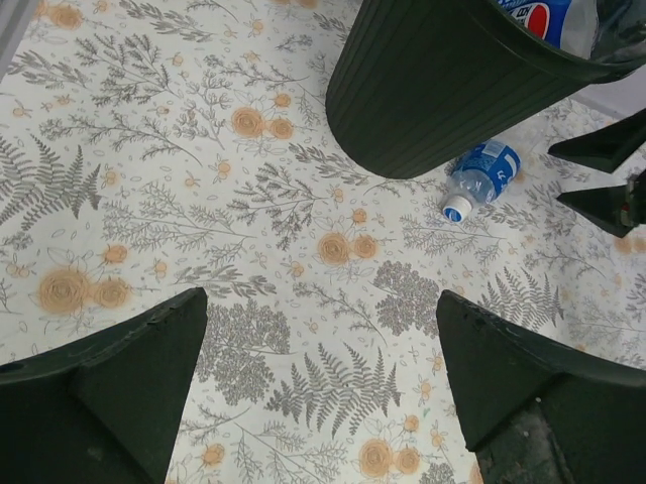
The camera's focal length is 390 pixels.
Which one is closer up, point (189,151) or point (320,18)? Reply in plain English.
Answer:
Going with point (189,151).
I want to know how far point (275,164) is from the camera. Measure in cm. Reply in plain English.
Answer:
47 centimeters or so.
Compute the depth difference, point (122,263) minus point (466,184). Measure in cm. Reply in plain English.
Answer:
About -14 centimeters.
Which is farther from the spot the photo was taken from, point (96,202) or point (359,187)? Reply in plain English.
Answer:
Looks like point (359,187).
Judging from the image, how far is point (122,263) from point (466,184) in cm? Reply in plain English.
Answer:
Just about 43 centimeters.
